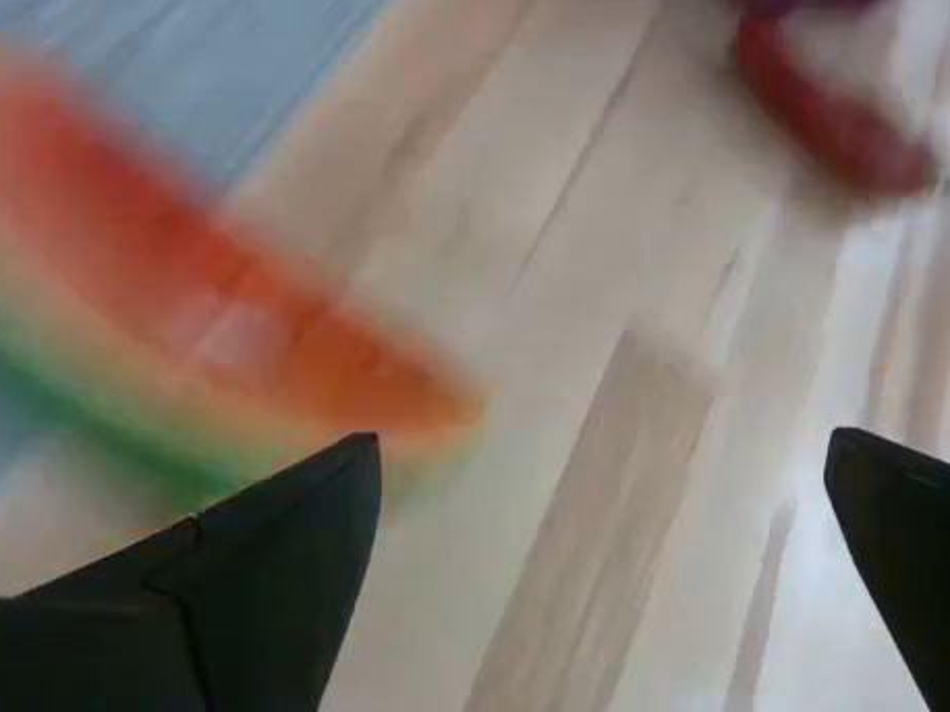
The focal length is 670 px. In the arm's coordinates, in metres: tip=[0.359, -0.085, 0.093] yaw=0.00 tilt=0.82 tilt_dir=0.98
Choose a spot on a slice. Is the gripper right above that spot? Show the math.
Slice: pixel (164, 370)
Where the gripper would land: (400, 503)
Offset right in the image ≈ -0.065 m
Offset up in the image ≈ 0.031 m
Image right, in the arm's axes = (cos(yaw), sin(yaw)) = (cos(0.00), sin(0.00)) = (1.000, 0.000)
Image up, in the arm's axes = (-sin(yaw), cos(yaw)) = (0.000, 1.000)
Move = offset right × image right + offset up × image up = -0.065 × (1.000, 0.000) + 0.031 × (0.000, 1.000) = (-0.065, 0.031) m
Goal = tip + move = (0.359, -0.085) + (-0.065, 0.031) = (0.294, -0.054) m
Length of the move = √((-0.065)² + 0.031²) = 0.072 m
Lined up (within 0.02 m)? 0.072 ≥ 0.02, so no
